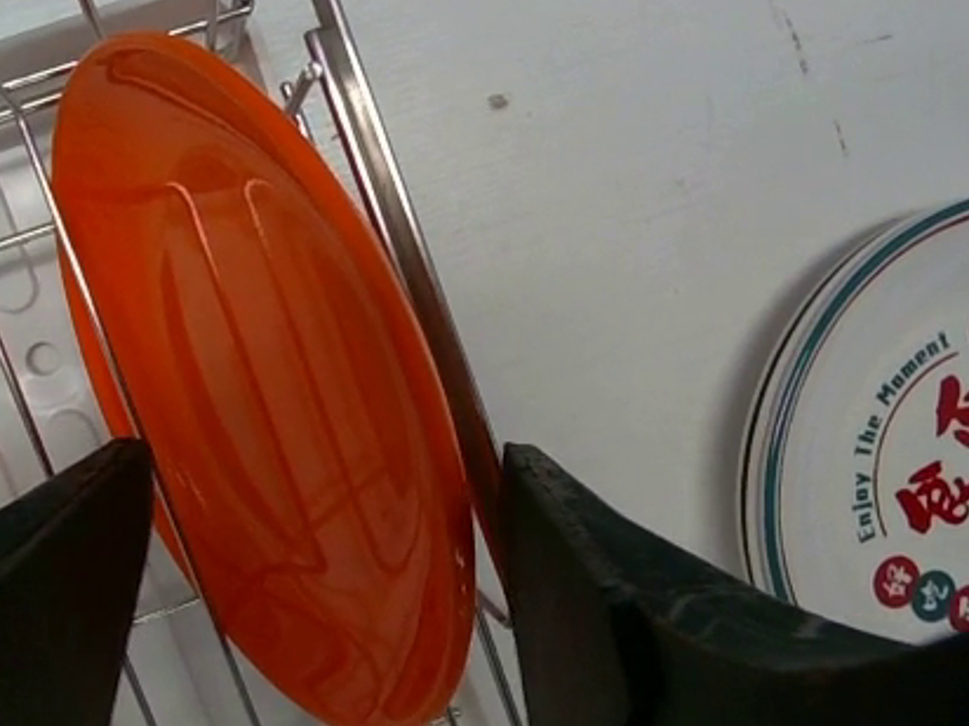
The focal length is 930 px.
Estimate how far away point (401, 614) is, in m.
0.158
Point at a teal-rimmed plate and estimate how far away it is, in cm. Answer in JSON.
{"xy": [960, 424], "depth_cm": 32.0}
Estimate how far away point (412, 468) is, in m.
0.144
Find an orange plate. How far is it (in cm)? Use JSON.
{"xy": [266, 377], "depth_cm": 16.5}
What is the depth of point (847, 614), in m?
0.316
